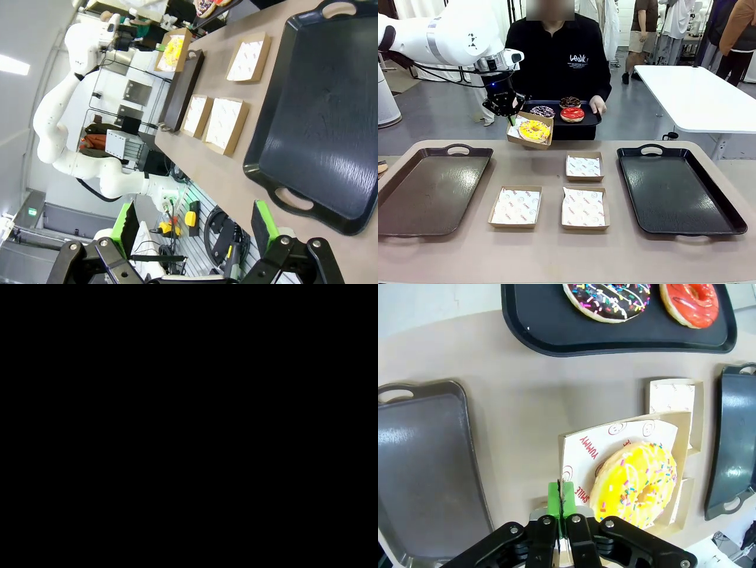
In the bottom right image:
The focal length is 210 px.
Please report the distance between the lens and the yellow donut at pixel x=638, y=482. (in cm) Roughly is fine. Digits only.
16
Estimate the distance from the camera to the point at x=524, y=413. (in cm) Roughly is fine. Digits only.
33
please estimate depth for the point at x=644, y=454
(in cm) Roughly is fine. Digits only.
16
